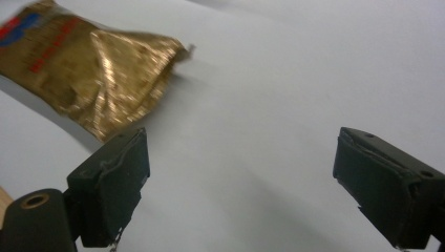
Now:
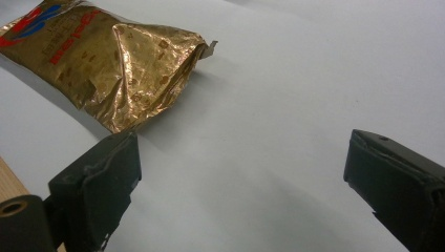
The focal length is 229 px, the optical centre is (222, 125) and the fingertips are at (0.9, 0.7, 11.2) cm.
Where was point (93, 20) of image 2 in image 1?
[73, 28]
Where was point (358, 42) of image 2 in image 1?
[330, 42]
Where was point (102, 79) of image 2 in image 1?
[83, 85]
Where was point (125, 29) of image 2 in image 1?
[105, 37]
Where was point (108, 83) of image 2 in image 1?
[90, 89]
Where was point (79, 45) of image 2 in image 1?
[59, 53]
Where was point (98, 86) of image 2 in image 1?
[79, 92]
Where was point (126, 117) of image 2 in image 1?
[109, 121]
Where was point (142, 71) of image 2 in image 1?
[123, 77]
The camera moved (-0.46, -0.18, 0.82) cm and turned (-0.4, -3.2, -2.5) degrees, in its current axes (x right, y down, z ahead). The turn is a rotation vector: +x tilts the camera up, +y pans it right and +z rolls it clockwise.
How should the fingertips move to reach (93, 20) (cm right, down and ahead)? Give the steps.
In image 1: (73, 28)
Lens distortion: small
Corrected for the turn = (73, 28) rotated by (0.4, 3.2, 2.5) degrees = (94, 23)
Shift in y = 23 - 20 = 3 px, too small to triangulate
Estimated depth ≈ 15.7 cm
Right of the camera = (x - centre x) · depth / focal length = (93 - 222) · 15.7 / 229 = -8.8 cm
Down from the camera = (y - centre y) · depth / focal length = (20 - 125) · 15.7 / 229 = -7.2 cm
Offset = (right, down, depth) - fingertips = (-8.8, -7.2, 15.7) - (0.9, 0.7, 11.2) = (-9.7, -7.9, 4.5) cm
Would closing now pinch that exact spot? no
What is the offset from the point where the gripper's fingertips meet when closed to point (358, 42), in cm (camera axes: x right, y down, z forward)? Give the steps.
In image 1: (330, 42)
Lens distortion: small
Corrected for the turn = (330, 42) rotated by (0.4, 3.2, 2.5) degrees = (350, 43)
Shift in x = 350 - 358 = -8 px, too small to triangulate
Estimated depth ≈ 19.5 cm
Right of the camera ≈ 11.7 cm
Down from the camera ≈ -7.2 cm
Offset = (right, down, depth) - fingertips = (11.7, -7.2, 19.5) - (0.9, 0.7, 11.2) = (10.8, -7.9, 8.3) cm
Would closing now pinch that exact spot? no
